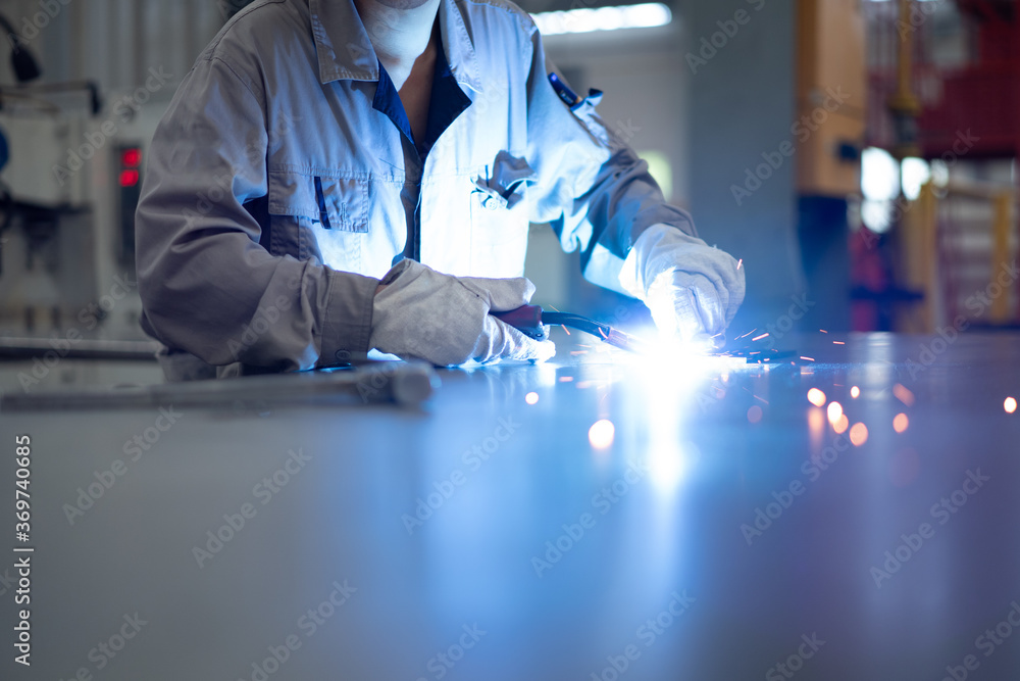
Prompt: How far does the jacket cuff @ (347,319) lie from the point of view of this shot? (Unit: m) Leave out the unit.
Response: 1.36

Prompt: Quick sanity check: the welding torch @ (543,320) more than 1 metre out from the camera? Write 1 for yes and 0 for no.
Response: 1

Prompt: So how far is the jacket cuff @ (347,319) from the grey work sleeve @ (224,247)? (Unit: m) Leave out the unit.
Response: 0.18

